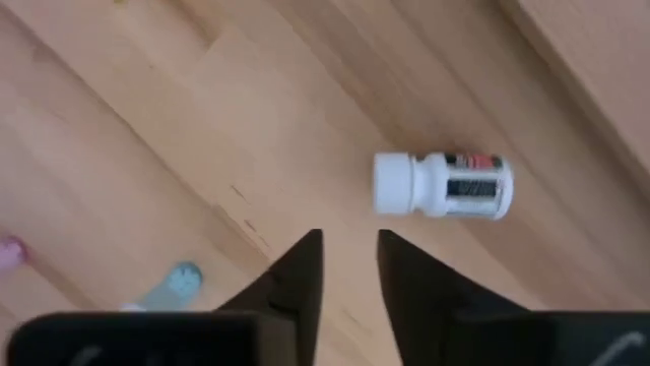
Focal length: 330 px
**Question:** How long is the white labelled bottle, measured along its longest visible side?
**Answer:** Best guess, 0.069 m.

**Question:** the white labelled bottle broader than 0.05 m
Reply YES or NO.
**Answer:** NO

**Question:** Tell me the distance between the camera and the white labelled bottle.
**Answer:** Around 0.164 m.

